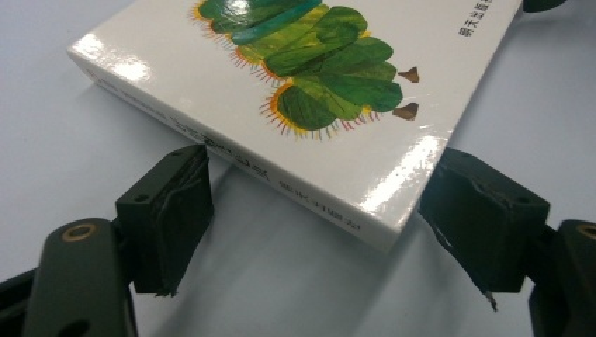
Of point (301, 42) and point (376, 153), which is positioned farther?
point (301, 42)

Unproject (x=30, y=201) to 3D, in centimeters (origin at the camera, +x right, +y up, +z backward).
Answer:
(-8.9, -1.1, -10.0)

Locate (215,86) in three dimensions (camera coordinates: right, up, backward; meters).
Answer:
(-0.024, 0.025, -0.092)

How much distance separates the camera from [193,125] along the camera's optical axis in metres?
0.090

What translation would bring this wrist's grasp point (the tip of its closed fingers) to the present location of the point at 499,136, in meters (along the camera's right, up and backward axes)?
(0.072, 0.019, -0.010)

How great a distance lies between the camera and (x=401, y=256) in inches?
3.93

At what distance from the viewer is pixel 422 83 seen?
0.092 meters

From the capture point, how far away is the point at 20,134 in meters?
0.111

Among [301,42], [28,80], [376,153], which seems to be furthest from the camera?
[28,80]

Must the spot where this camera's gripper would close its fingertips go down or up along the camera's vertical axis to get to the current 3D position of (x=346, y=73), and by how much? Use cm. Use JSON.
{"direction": "up", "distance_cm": 3.6}

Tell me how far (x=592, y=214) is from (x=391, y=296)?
83 millimetres

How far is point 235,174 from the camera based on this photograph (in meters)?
0.109

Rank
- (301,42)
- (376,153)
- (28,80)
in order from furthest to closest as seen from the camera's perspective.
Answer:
1. (28,80)
2. (301,42)
3. (376,153)

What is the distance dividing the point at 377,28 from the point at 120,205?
0.310 ft

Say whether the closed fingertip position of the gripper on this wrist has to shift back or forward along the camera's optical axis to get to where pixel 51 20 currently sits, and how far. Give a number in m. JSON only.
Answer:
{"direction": "forward", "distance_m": 0.023}

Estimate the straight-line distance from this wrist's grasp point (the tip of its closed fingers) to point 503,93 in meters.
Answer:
0.092

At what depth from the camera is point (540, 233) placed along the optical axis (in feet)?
0.207

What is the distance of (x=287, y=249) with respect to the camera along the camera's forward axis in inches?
3.89

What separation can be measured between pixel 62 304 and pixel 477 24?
0.441ft

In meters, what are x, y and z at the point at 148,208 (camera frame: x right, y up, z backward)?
(-0.030, -0.008, -0.062)

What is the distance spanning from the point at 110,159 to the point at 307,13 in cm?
8.8

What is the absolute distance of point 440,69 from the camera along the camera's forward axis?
0.311ft

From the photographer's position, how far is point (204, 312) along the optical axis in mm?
89

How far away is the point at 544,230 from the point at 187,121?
9.2 cm

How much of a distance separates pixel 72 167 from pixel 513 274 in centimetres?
13.5

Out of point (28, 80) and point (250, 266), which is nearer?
point (250, 266)

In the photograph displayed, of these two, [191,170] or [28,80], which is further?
[28,80]
